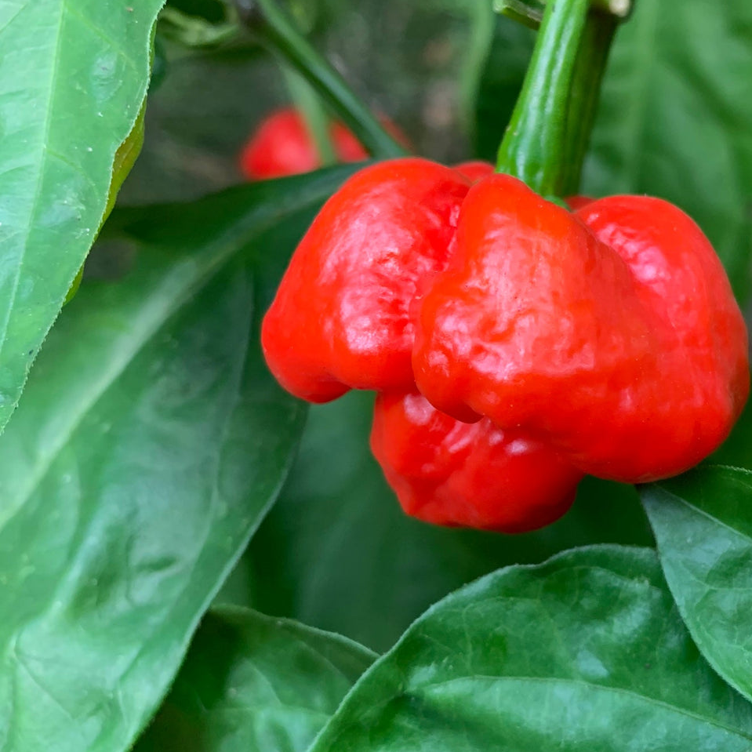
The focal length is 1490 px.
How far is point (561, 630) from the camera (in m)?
0.135
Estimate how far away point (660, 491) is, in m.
0.134
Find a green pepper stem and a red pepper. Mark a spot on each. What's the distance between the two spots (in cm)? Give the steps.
Green pepper stem: pixel (565, 68), depth ~ 13.8 cm
Red pepper: pixel (511, 339), depth ~ 12.2 cm
Gap across the image ~ 2.5 cm
Depth gap = 13.8 - 12.2 = 1.6 cm
Distance = sqrt(gap across the image**2 + depth gap**2) = sqrt(2.5**2 + 1.6**2) = 3.0 cm
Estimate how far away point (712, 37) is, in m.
0.205
